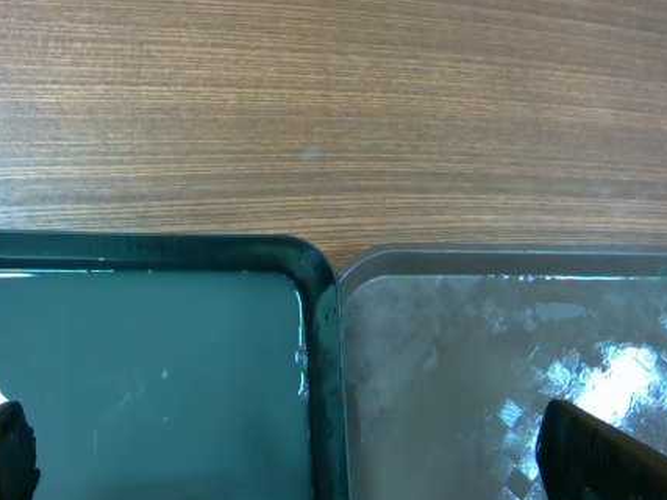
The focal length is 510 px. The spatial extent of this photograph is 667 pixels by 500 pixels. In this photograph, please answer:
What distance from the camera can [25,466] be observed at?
0.293 ft

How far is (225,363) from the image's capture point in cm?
24.0

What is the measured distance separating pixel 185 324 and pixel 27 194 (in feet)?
0.334

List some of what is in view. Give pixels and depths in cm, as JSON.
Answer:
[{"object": "grey tray", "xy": [491, 357], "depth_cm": 28.2}]

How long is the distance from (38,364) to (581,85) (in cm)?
36.8

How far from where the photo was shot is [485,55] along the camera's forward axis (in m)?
0.339

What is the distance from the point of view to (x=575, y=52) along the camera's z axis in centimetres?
36.2

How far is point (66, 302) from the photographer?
0.226 meters

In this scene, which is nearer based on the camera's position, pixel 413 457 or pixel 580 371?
pixel 413 457

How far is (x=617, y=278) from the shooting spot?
31.9 cm

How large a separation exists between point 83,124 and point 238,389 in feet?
0.520

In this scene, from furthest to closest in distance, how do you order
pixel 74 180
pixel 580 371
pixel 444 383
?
pixel 580 371, pixel 444 383, pixel 74 180

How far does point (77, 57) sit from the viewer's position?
0.862 feet

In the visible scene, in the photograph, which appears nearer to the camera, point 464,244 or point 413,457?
point 413,457

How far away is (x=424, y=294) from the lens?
280mm

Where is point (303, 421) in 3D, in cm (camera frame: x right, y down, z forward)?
(-1.5, 8.3, 24.4)

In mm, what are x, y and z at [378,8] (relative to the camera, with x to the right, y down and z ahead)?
(28, -154, 326)

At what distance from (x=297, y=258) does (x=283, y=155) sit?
0.225 feet
